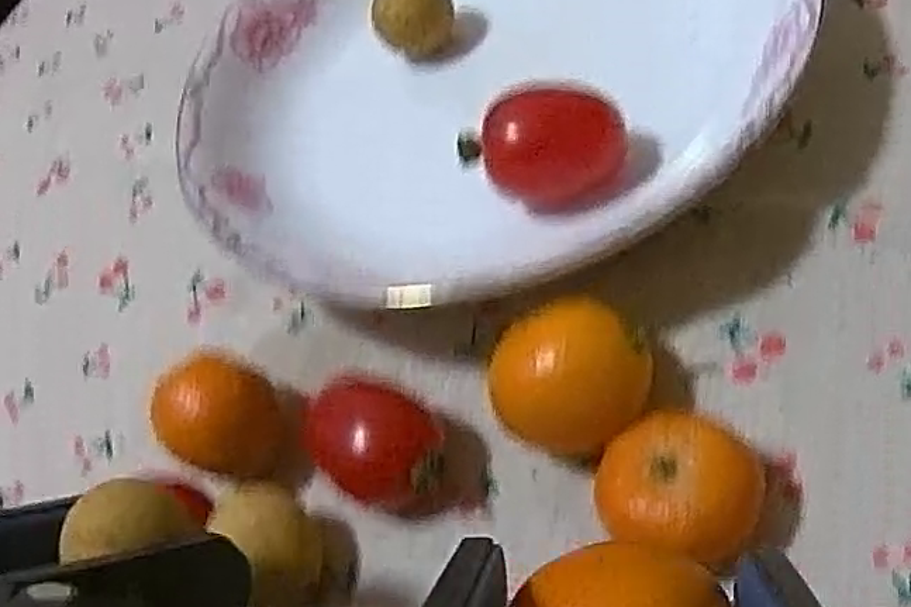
Which way should someone move the tan round fruit seen at (x=256, y=517) so it appears centred left-to-right in the photo, with the camera unchanged?
right
Does the red tomato seen at (x=375, y=441) come in narrower than 0.41 inches? (Y/N)
N
In camera-relative terms, what left/right, up/down and forward/back movement carries the red tomato seen at (x=375, y=441) to the position of the tan round fruit seen at (x=256, y=517)? Give it in inches.
left: 1.1, down: 0.7 and back: 0.1
